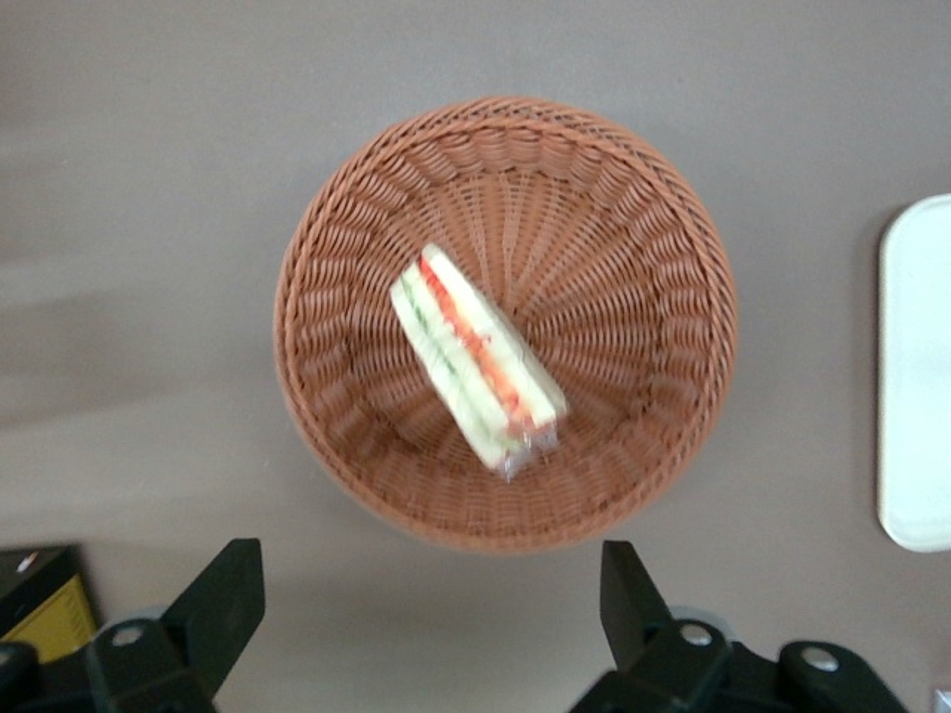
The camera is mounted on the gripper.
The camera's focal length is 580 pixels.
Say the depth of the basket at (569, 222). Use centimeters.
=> 38.5
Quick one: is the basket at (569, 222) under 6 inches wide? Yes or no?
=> No.
